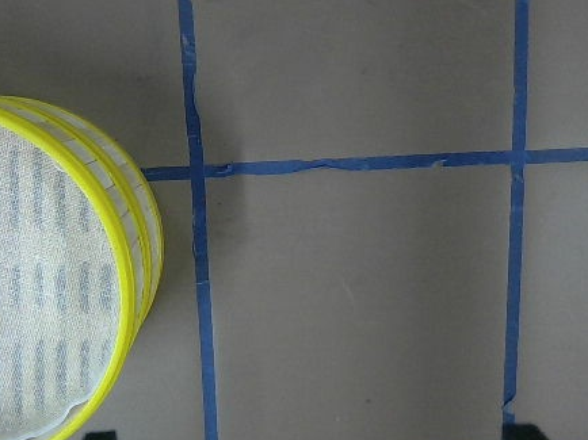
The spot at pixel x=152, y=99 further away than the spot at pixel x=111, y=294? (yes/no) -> Yes
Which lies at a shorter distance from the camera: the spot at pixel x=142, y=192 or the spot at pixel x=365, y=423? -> Going with the spot at pixel x=142, y=192.
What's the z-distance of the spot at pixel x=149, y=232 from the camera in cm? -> 41.5cm.
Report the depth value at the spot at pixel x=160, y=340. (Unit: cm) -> I'd say 47.7cm.
